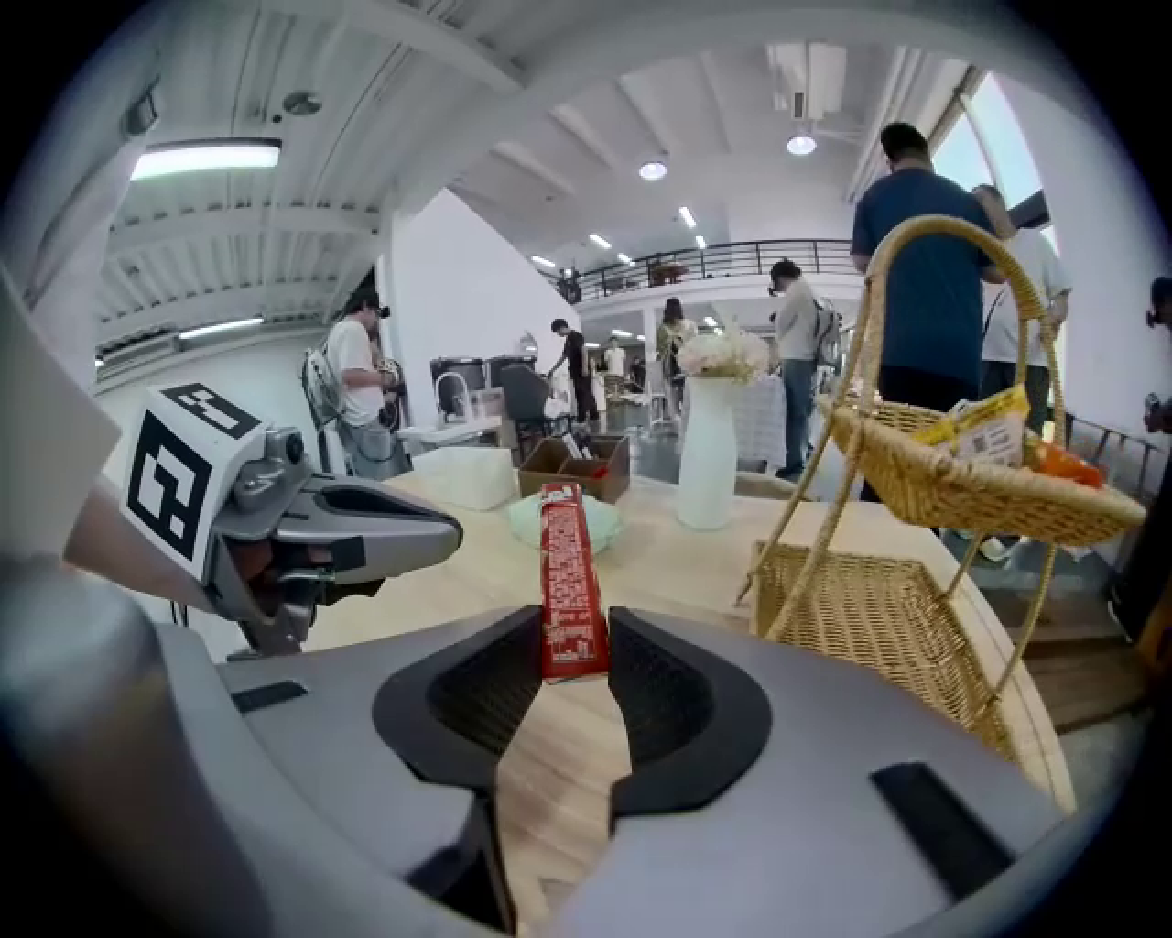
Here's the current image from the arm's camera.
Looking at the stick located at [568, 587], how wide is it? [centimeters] 2.5 cm
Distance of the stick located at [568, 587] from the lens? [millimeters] 117 mm
